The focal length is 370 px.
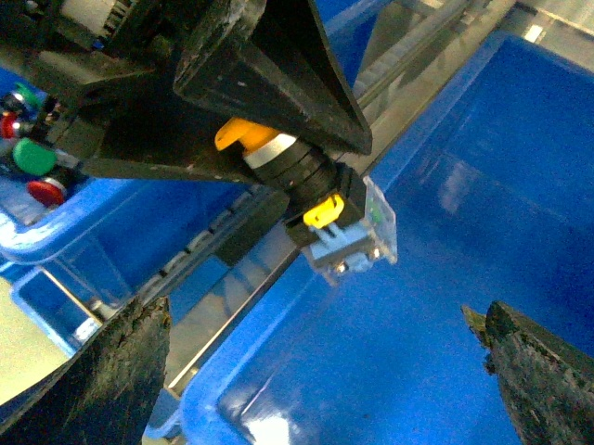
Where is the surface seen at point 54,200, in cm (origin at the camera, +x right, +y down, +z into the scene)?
(-26.2, -2.8, 39.5)

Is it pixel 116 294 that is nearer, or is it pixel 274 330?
pixel 274 330

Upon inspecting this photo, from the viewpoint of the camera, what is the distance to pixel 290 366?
12.98 inches

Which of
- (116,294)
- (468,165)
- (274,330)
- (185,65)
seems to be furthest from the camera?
(468,165)

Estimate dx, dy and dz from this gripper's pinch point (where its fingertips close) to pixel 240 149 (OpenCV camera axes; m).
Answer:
(-0.029, -0.051, 0.036)

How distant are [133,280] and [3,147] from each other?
0.728 feet

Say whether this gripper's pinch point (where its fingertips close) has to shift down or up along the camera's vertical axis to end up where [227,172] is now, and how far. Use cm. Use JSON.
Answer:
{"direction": "up", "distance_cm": 4.2}

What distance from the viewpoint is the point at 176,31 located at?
97 millimetres

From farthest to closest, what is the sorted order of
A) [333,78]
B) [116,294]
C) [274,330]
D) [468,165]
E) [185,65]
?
[468,165] → [116,294] → [274,330] → [333,78] → [185,65]

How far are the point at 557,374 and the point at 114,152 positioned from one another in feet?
0.417

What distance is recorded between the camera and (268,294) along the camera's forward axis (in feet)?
0.674

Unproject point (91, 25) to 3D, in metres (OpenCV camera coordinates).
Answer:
(-0.049, -0.048, 0.088)

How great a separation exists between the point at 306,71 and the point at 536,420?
10.8 centimetres

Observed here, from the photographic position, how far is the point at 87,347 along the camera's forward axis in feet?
0.250

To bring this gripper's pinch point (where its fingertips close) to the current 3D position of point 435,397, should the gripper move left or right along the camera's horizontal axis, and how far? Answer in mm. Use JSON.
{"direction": "right", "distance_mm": 117}

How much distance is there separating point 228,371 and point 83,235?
0.474 ft

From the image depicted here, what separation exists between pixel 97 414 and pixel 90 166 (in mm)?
75

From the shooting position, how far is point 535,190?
467 mm

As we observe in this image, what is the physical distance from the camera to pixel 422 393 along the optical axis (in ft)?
1.091

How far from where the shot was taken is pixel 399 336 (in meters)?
0.358

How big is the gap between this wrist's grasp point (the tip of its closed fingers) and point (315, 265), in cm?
4.1

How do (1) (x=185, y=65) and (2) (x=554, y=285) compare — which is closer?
(1) (x=185, y=65)

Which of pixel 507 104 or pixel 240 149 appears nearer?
pixel 240 149

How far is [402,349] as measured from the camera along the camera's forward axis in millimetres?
352

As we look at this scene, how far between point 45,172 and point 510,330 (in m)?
0.460

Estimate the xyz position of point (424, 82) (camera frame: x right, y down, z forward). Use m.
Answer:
(0.196, -0.222, 0.566)

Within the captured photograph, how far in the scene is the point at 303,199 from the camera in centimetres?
12.8
